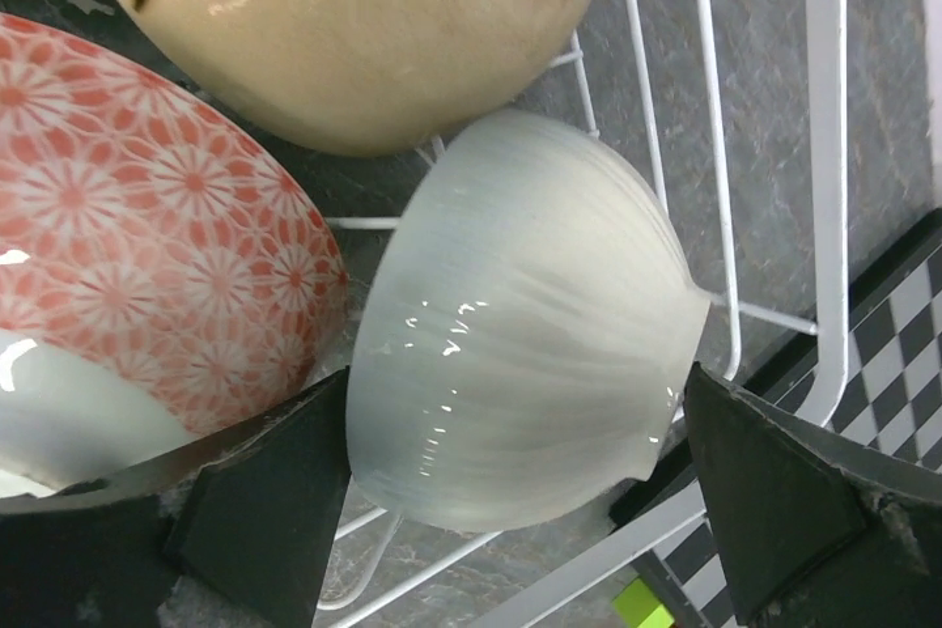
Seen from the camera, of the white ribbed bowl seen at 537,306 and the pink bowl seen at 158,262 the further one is the white ribbed bowl.
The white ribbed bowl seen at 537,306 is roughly 73 millimeters across.
